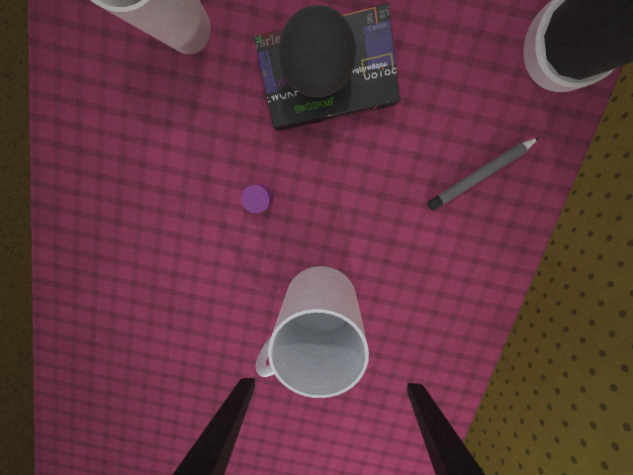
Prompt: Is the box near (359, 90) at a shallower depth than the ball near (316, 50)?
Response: no

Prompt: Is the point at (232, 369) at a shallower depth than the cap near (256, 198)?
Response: no

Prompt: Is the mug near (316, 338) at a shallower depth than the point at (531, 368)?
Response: yes

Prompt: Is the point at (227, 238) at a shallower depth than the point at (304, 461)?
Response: yes

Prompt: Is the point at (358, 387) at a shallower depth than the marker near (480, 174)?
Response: no

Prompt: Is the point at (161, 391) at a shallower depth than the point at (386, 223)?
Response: no

